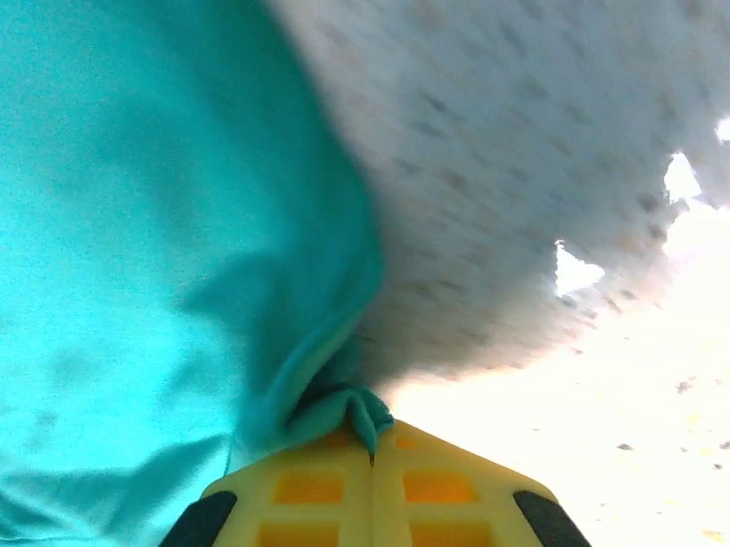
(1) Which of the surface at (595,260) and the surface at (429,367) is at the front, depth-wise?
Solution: The surface at (595,260).
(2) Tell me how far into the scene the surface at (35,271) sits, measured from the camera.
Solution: Roughly 4.3 inches.
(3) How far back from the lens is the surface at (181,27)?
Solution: Roughly 2.6 inches.
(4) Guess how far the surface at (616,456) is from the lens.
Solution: Roughly 3.8 inches.
